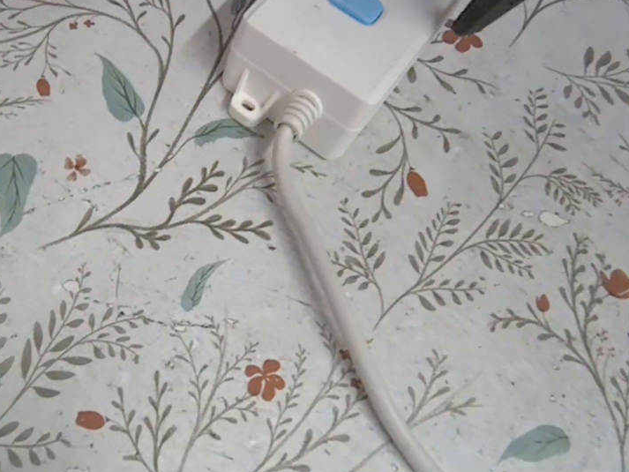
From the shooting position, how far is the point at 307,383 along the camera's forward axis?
0.21 meters

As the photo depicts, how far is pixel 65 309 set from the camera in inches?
7.59

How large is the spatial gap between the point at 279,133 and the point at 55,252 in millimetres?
95

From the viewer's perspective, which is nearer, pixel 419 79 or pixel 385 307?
pixel 385 307

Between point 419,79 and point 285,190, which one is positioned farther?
point 419,79

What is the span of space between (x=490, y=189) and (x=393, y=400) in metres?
0.10

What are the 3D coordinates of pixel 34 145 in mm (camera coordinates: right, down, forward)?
(-105, -35, 217)

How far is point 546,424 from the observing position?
9.59 inches

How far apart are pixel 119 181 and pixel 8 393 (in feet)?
0.29

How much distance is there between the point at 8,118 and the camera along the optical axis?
217 millimetres

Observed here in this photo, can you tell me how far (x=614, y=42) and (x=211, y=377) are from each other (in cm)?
24.1

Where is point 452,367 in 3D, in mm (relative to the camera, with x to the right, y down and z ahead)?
(45, 45, 240)

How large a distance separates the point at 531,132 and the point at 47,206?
202 millimetres

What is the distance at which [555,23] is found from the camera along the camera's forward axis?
340 millimetres

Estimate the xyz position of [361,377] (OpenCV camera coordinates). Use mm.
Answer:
(14, 46, 219)

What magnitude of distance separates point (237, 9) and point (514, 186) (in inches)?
5.17

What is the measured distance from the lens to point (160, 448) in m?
0.18

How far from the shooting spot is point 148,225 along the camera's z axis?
22.0 centimetres

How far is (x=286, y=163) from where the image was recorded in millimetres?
240

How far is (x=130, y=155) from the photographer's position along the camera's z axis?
23.0cm
